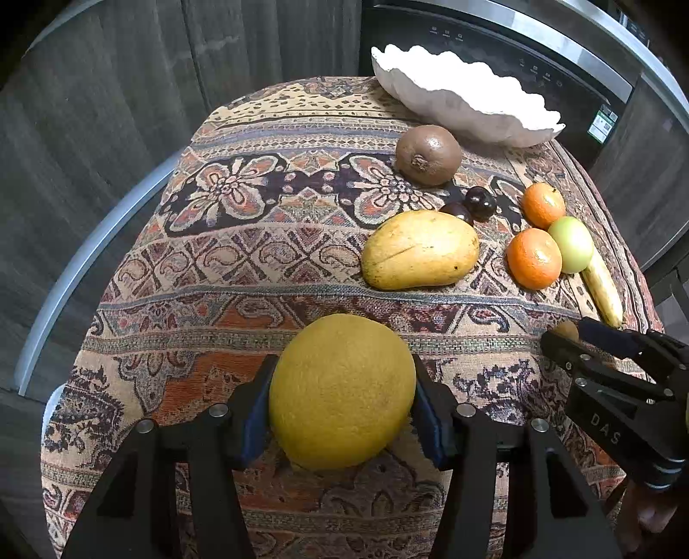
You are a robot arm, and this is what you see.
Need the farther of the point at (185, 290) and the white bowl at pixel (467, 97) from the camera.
the white bowl at pixel (467, 97)

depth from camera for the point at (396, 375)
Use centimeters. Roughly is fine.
around 9 centimeters

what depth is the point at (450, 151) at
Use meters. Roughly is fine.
around 0.18 meters

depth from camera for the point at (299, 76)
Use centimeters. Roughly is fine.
around 42 centimeters

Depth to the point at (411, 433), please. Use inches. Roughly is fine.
around 5 inches

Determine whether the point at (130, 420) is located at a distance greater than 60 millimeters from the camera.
yes

